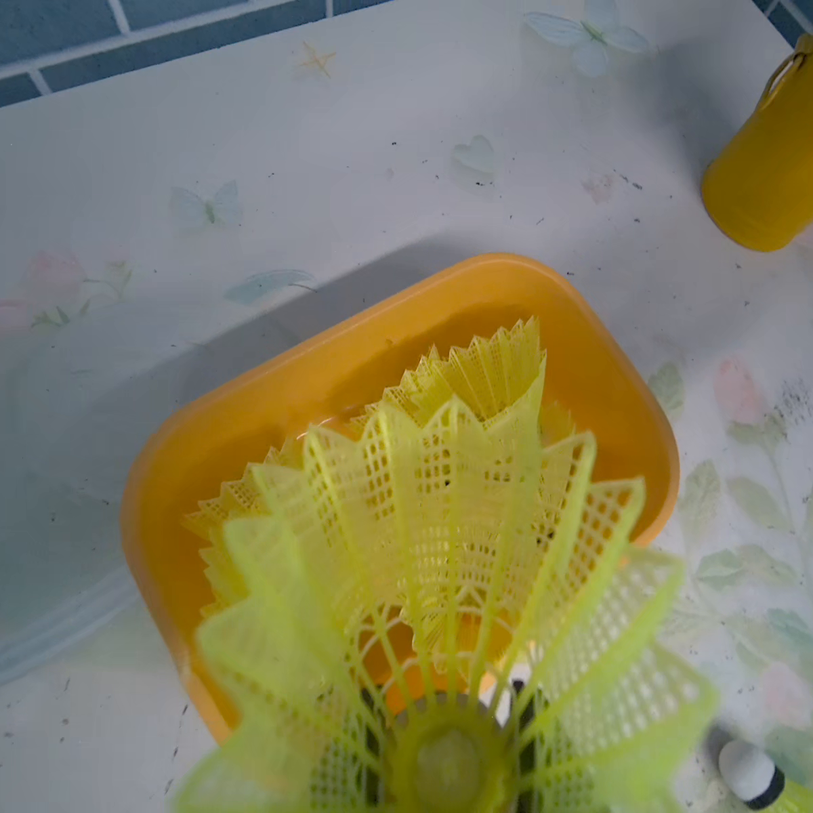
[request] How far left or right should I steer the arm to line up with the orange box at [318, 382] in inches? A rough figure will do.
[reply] left: 3 in
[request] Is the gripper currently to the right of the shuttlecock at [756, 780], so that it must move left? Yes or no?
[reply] no
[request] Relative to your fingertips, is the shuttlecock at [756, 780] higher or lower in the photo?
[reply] lower
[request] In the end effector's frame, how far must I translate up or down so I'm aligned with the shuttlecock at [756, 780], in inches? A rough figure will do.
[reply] down: 7 in
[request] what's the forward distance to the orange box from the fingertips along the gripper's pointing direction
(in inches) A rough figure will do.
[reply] 6 in
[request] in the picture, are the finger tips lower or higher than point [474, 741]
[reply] higher
